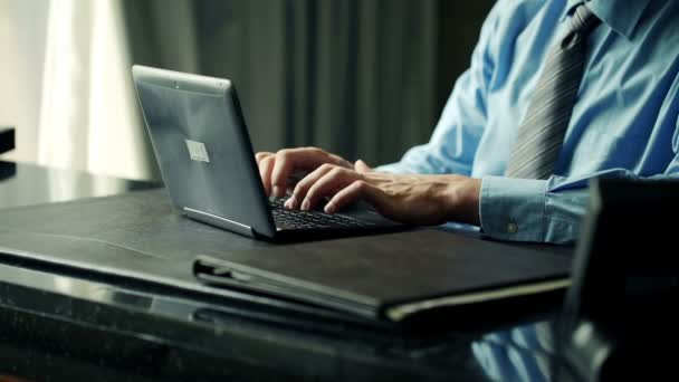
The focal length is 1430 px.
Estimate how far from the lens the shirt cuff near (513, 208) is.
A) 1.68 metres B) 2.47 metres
A
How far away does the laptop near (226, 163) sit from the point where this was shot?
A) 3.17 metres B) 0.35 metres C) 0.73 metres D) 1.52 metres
D
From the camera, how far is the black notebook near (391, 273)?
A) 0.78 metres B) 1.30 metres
B
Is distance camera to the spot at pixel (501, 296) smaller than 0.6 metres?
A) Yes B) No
B
